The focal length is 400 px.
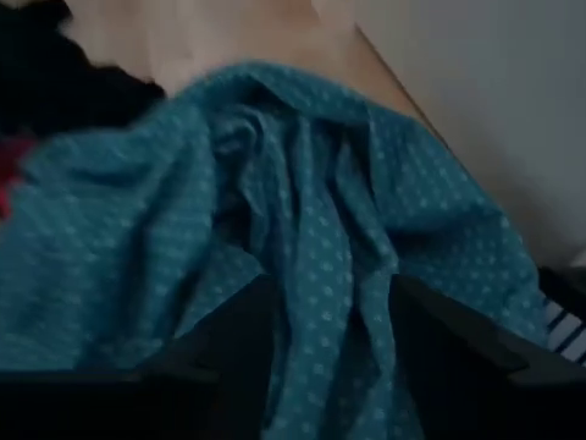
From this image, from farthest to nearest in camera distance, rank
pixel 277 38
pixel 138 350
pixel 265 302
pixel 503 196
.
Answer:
pixel 277 38
pixel 503 196
pixel 138 350
pixel 265 302

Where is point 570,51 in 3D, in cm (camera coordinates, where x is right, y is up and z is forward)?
(12.7, 7.7, 17.7)

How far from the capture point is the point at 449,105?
27.9 centimetres

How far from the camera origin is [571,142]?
192mm

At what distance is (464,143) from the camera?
10.96 inches

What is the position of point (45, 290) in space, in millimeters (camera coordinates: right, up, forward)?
(-109, -31, 174)

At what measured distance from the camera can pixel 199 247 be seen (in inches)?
6.97

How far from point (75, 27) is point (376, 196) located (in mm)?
430

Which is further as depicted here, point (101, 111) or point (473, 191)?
point (101, 111)

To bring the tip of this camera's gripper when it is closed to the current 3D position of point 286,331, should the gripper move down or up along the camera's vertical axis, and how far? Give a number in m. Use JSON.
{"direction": "down", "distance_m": 0.031}

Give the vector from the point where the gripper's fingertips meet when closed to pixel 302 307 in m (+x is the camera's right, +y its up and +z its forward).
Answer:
(-0.008, -0.020, 0.065)

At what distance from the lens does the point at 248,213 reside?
0.679 ft

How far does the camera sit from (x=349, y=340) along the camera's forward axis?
0.174 meters

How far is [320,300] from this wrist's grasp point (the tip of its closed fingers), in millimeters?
69

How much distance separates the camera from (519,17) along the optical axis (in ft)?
0.644

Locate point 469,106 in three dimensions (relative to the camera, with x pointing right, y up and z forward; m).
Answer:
(0.117, 0.075, 0.259)

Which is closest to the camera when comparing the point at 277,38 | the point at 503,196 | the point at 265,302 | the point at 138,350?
the point at 265,302

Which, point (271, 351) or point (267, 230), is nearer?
point (271, 351)

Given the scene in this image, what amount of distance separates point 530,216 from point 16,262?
0.903 feet

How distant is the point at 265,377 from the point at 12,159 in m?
0.321

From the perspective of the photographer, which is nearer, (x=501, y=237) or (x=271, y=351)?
(x=271, y=351)

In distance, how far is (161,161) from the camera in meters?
0.201

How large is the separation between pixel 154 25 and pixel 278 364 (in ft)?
1.352

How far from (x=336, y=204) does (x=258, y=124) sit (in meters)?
0.061

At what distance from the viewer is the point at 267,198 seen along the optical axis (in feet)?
0.675

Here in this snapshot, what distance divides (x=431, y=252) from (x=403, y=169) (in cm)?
5.0

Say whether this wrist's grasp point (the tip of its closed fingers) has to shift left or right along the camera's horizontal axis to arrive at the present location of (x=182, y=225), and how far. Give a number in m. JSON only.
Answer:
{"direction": "left", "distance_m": 0.062}
